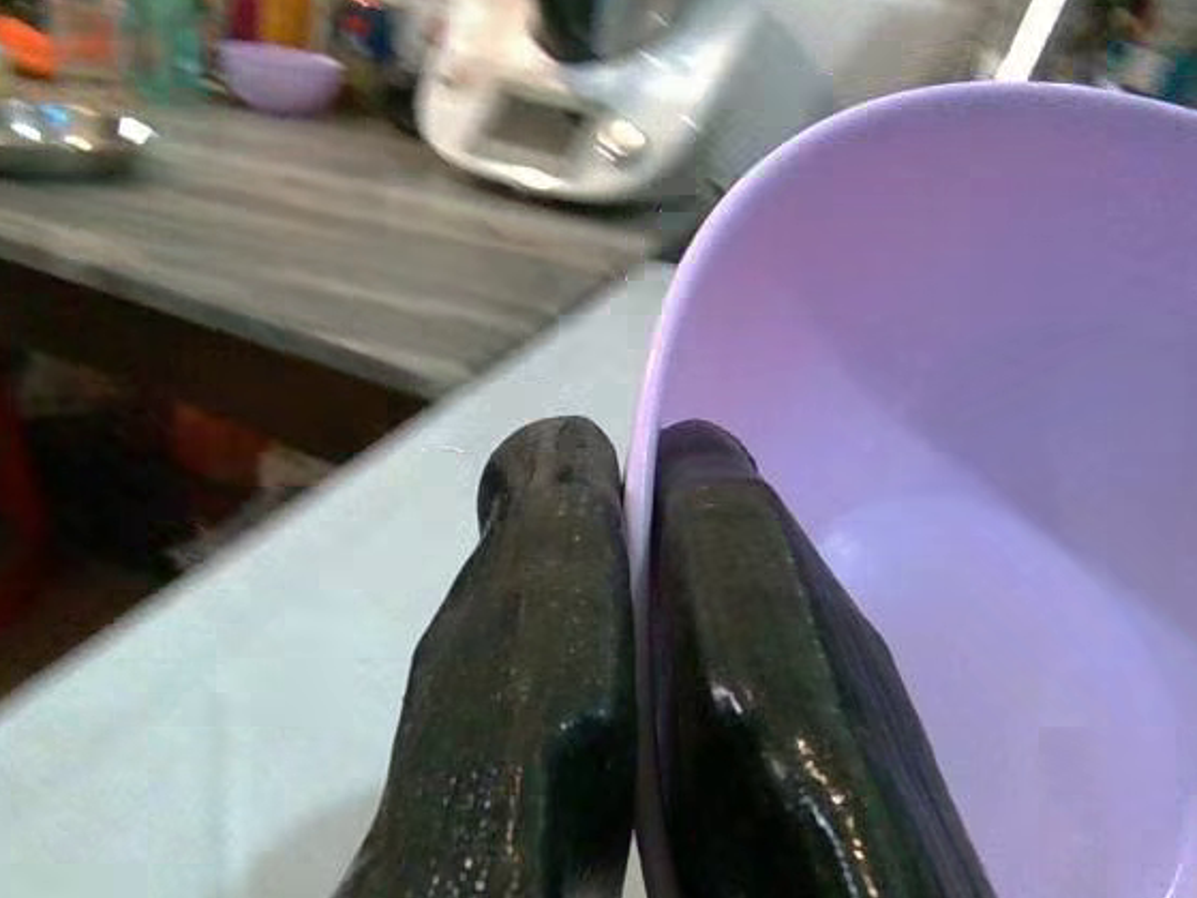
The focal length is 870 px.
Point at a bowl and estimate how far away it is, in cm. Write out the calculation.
Location: (281, 80)
Opposite edges: (224, 70), (337, 91)
Size in the image = √((337 - 224)² + (91 - 70)²) = 115 px
Physical size ≈ 12.4 cm
Depth = focal length × physical size / size in the image = 870 × 12.4 / 115 = 93.8 cm
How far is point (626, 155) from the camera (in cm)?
76.9
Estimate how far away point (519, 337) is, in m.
0.49
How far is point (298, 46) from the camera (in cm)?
109.2
